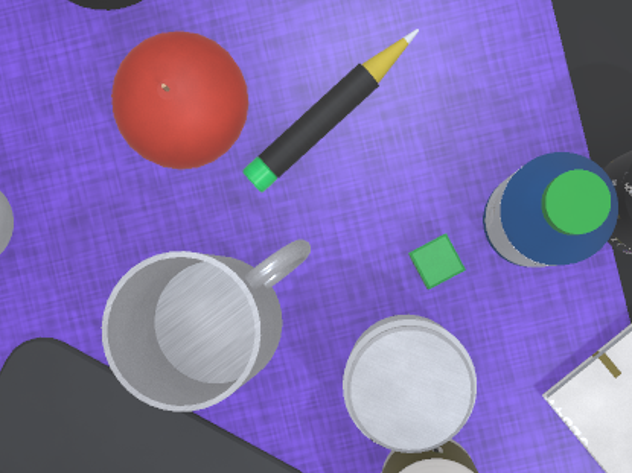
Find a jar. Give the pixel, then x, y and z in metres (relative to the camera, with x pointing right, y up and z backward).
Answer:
(408, 384), at (0.048, -0.077, -0.523)

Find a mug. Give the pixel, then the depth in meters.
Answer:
(195, 324), 0.627 meters

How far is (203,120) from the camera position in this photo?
568 mm

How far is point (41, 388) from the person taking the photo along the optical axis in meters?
0.625

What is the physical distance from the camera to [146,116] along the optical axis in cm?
56.7

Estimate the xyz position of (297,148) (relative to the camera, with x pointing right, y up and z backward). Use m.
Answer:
(-0.011, 0.053, -0.614)

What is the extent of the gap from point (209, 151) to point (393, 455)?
8.23 inches

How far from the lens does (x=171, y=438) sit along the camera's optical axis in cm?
61.9

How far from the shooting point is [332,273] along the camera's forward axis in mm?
626

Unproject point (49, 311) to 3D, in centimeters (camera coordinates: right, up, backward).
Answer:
(-16.8, -4.7, -63.7)

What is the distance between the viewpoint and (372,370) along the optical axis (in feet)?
1.720

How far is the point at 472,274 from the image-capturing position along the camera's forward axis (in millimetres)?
621

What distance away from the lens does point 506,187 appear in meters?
0.526
